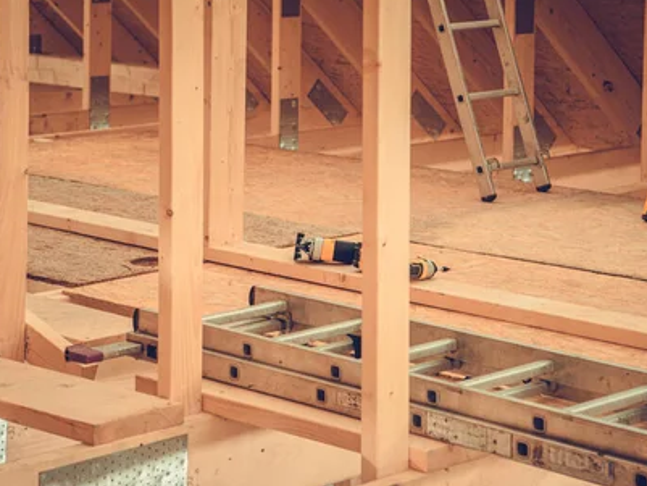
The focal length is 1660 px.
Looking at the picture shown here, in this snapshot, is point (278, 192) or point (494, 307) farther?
point (278, 192)

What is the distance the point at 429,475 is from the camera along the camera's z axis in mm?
3039

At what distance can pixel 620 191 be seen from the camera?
6.23 meters

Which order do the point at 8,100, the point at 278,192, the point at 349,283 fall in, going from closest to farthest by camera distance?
the point at 8,100 → the point at 349,283 → the point at 278,192

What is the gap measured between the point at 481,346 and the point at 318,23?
3.97 m

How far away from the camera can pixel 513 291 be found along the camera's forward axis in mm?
4277

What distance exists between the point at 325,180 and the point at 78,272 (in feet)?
5.45

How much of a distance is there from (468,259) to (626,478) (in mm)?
1890

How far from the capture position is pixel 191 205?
10.9ft

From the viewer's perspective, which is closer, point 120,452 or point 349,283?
point 120,452

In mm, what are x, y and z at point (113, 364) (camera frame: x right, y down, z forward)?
(-494, 285, 3917)

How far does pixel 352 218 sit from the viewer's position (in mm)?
5278

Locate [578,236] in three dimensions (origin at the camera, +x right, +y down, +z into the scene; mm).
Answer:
(768, -19, 5015)

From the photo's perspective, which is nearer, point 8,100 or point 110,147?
point 8,100

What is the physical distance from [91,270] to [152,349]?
0.92 meters

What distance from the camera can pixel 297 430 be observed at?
326 centimetres

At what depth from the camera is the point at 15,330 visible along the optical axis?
3.72 meters

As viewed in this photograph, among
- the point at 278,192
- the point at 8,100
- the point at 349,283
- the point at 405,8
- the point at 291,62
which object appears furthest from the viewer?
the point at 291,62

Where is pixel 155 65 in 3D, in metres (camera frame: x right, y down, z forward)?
(-0.86, -0.91, 8.51)

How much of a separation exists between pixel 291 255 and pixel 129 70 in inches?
148

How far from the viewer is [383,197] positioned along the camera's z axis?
9.64 ft

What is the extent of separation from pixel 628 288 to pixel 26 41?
5.50 ft

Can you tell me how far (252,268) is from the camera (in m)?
4.61
